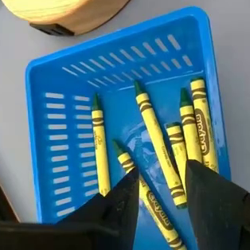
Operator: What is the depth value of the blue tray located at <115, 133>? A rough figure will do.
Robot: Around 197 millimeters
Operator: Find the depth of the surface at <224, 160>. A rough figure will do.
Robot: Around 106 millimeters
Operator: Measured from the camera, is the surface at <8, 115> farther than the surface at <51, 174>?
Robot: Yes
Operator: What is the distance between the camera and the surface at <42, 76>? A rough figure will do.
Robot: Around 166 millimeters
Operator: distance camera the surface at <89, 8>
A rough figure will do.
Robot: Around 182 millimeters
Operator: Where along the depth axis is the surface at <195, 24>, counting from the camera? A rough figure will do.
Robot: Around 117 millimeters
